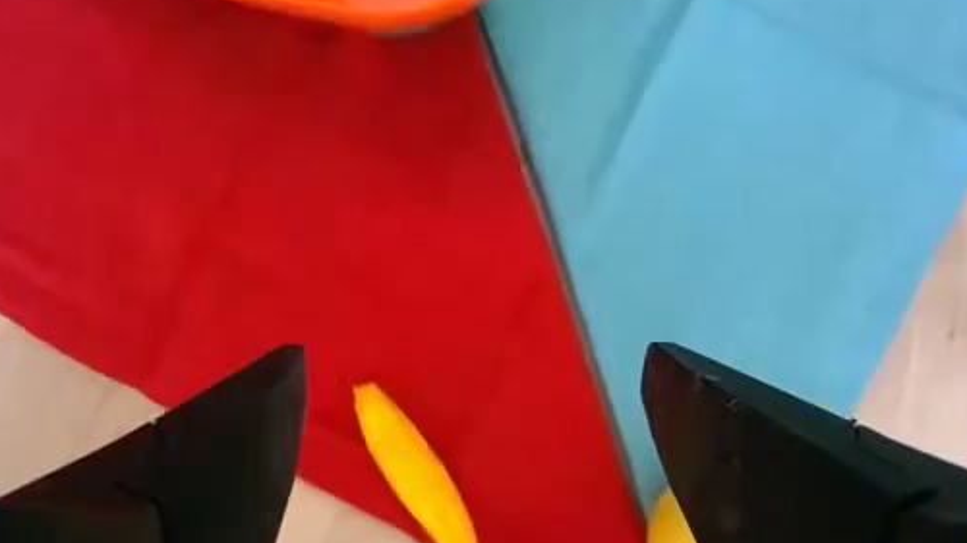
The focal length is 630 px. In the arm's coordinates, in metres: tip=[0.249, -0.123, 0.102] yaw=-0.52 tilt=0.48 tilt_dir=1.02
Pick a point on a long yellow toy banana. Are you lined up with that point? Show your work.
Long yellow toy banana: pixel (407, 460)
Going straight down, the gripper lands at: (428, 360)
Error right in the picture ≈ -0.008 m
Error up in the picture ≈ -0.033 m
Picture right, in the arm's axes = (cos(yaw), sin(yaw)) = (cos(-0.52), sin(-0.52)) = (0.868, -0.497)
Picture up, in the arm's axes = (-sin(yaw), cos(yaw)) = (0.497, 0.868)
Move = error right * picture right + error up * picture up = -0.008 * (0.868, -0.497) + (-0.033) * (0.497, 0.868) = (-0.023, -0.025) m
Target = tip + move = (0.249, -0.123) + (-0.023, -0.025) = (0.226, -0.148) m
Distance to move = sqrt((-0.023)^2 + (-0.025)^2) = 0.034 m
Lined up (within 0.02 m)? 0.034 >= 0.02, so no
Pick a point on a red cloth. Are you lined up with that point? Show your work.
Red cloth: pixel (205, 176)
Going straight down, the gripper lands at: (428, 360)
Error right in the picture ≈ -0.079 m
Error up in the picture ≈ 0.066 m
Picture right, in the arm's axes = (cos(yaw), sin(yaw)) = (cos(-0.52), sin(-0.52)) = (0.868, -0.497)
Picture up, in the arm's axes = (-sin(yaw), cos(yaw)) = (0.497, 0.868)
Move = error right * picture right + error up * picture up = -0.079 * (0.868, -0.497) + 0.066 * (0.497, 0.868) = (-0.036, 0.097) m
Target = tip + move = (0.249, -0.123) + (-0.036, 0.097) = (0.213, -0.026) m
Distance to move = sqrt((-0.036)^2 + 0.097^2) = 0.103 m
Lined up (within 0.02 m)? 0.103 >= 0.02, so no
